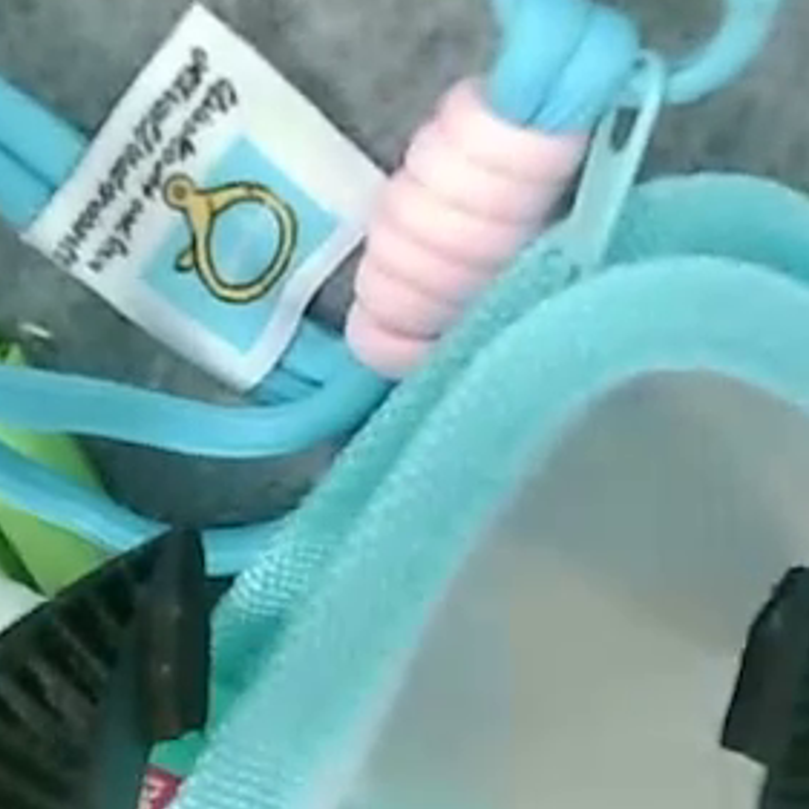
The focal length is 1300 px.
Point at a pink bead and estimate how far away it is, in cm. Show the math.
Position in the image: (479, 182)
Edge pixels: (380, 195), (502, 266)
Size in pixels = √((502 - 380)² + (266 - 195)²) = 141 px
Actual size ≈ 1.3 cm
Distance from the camera = focal length · actual size / size in pixels = 1300 · 1.3 / 141 = 12.0 cm
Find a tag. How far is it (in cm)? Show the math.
Position in the image: (217, 197)
Edge pixels: (133, 321), (295, 94)
Size in pixels = √((295 - 133)² + (321 - 94)²) = 279 px
Actual size ≈ 2.9 cm
Distance from the camera = focal length · actual size / size in pixels = 1300 · 2.9 / 279 = 13.5 cm
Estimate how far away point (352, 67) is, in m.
0.124
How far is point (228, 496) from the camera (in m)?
0.144
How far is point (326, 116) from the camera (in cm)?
12.6
